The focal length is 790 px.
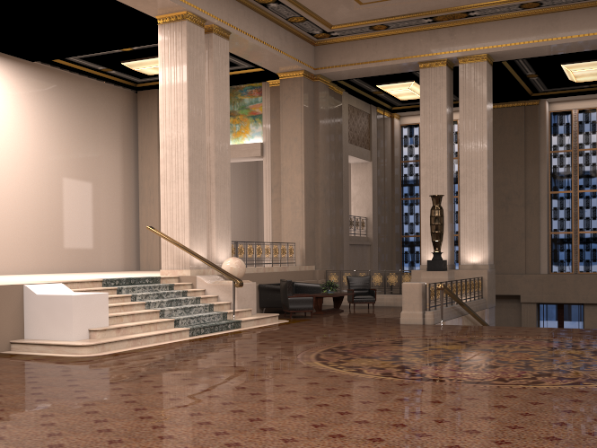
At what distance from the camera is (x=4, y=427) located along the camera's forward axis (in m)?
6.09

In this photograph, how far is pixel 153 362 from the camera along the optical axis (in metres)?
9.97

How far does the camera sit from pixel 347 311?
18.9 meters

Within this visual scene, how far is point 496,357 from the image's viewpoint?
10222mm

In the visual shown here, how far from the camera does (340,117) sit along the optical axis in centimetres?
2394

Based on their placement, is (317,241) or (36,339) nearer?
(36,339)

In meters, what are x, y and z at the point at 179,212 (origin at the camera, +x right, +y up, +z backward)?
(-2.44, 0.24, -16.27)

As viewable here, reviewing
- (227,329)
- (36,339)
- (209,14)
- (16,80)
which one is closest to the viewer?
(36,339)

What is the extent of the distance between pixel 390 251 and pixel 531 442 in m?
22.5

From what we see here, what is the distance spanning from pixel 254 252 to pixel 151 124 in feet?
21.8

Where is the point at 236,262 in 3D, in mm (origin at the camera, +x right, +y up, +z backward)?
(-1254, -784, -15948)

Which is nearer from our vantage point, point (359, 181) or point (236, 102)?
point (236, 102)

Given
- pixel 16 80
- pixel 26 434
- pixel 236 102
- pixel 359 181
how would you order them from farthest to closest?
pixel 359 181 > pixel 236 102 > pixel 16 80 > pixel 26 434

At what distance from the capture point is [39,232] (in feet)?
66.0

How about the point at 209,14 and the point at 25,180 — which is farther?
the point at 25,180

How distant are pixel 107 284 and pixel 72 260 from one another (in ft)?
24.9

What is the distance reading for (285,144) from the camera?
21701mm

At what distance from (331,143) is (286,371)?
1469cm

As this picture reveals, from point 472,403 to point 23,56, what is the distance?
16104 mm

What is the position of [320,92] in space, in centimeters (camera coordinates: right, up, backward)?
(59, 361, -2215)

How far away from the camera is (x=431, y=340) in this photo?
12358 mm

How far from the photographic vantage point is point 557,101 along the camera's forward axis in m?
26.4

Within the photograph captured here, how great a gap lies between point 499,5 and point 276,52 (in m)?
5.43
